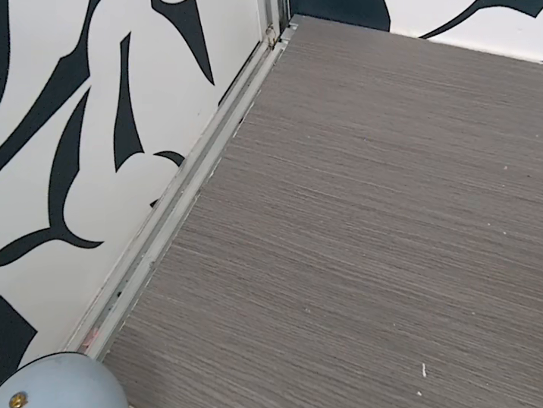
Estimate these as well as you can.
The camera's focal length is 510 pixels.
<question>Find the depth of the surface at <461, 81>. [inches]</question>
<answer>22.2</answer>
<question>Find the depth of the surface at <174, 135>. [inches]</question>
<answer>21.6</answer>
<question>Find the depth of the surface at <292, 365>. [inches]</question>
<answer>15.2</answer>
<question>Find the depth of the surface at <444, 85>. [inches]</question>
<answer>22.2</answer>
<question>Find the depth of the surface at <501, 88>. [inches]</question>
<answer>21.7</answer>
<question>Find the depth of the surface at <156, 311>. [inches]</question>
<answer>16.7</answer>
